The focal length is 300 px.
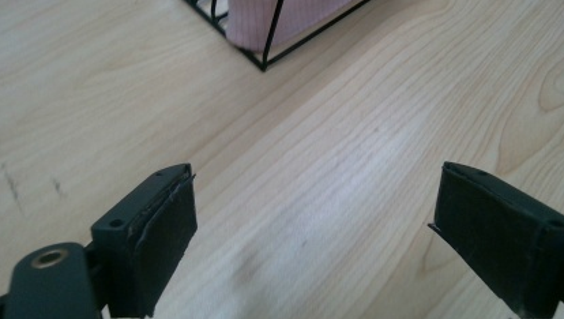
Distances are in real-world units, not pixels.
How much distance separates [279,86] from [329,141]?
51mm

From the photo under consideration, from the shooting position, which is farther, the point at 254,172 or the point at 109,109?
the point at 109,109

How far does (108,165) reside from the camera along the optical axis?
17.4cm

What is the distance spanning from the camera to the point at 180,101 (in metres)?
0.19

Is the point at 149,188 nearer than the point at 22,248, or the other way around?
the point at 149,188

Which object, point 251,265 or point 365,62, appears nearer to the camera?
point 251,265

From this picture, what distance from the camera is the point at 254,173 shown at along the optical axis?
166mm

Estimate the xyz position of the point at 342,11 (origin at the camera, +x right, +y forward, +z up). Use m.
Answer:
(0.046, 0.224, 0.113)

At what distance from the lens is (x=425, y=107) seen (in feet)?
0.59

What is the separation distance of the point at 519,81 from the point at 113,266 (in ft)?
0.77

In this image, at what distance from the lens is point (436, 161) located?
0.535 feet

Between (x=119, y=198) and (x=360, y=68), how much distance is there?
0.17 m

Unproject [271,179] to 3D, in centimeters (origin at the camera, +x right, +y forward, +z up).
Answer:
(-0.6, 16.4, -1.1)

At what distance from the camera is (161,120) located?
0.613ft

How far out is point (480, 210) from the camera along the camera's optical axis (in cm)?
7.9

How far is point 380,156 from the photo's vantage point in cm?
16.6

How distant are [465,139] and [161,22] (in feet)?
0.76

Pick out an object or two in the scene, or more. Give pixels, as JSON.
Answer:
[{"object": "black wire rack", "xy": [263, 62]}]
